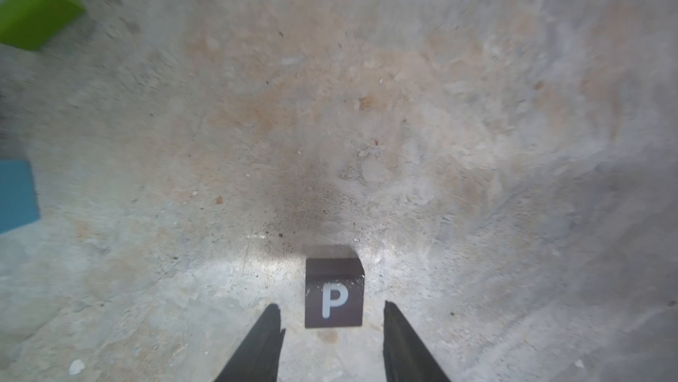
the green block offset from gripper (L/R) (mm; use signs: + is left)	113
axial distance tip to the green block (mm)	51
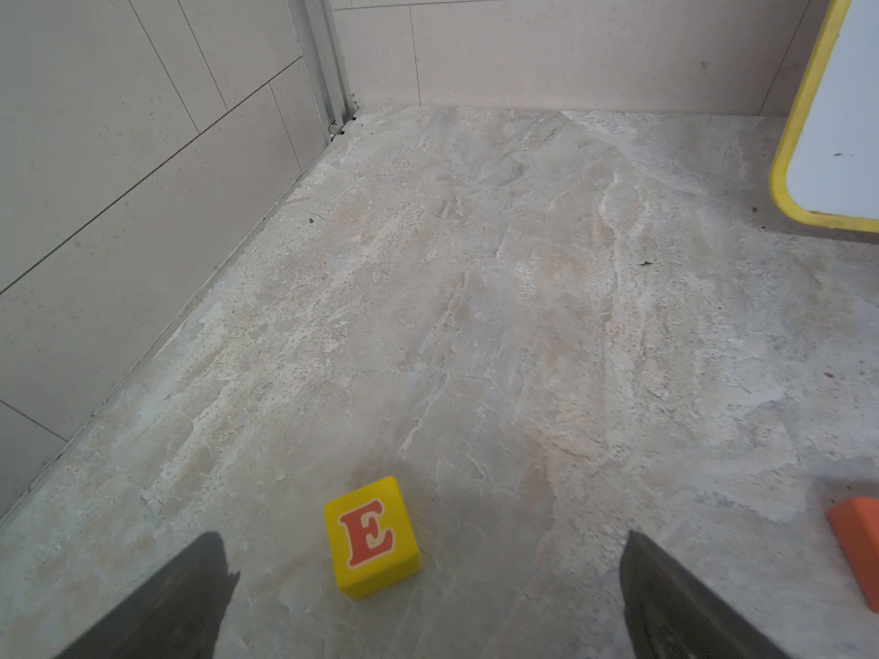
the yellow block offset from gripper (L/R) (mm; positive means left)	19
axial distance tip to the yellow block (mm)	34
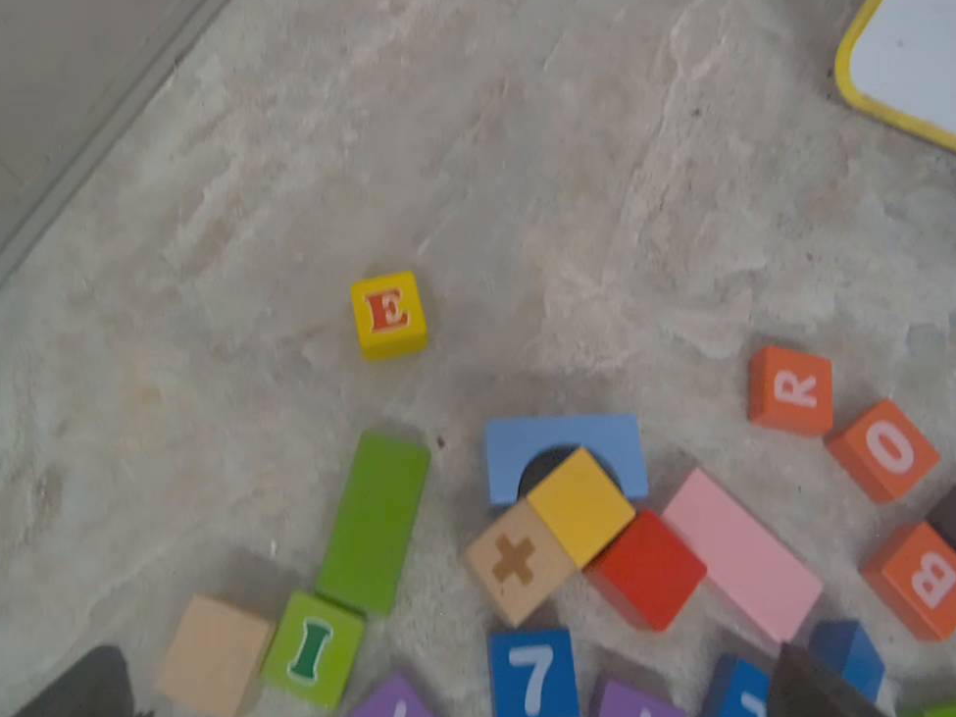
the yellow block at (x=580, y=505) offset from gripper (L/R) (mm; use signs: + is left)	-46
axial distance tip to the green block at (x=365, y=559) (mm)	113
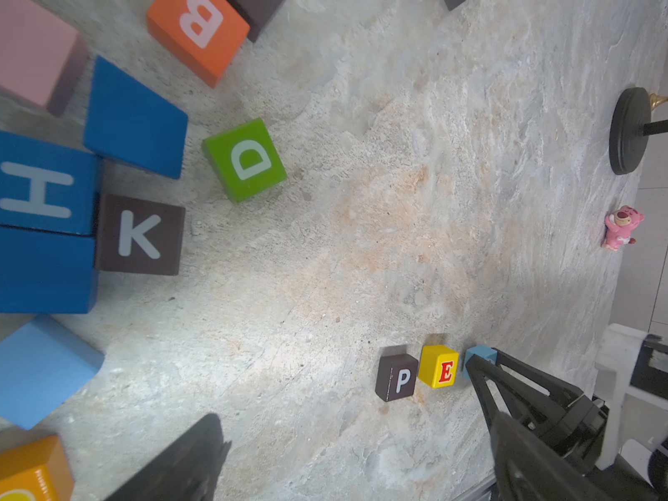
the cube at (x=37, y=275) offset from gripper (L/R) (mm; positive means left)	118
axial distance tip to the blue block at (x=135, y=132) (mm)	57
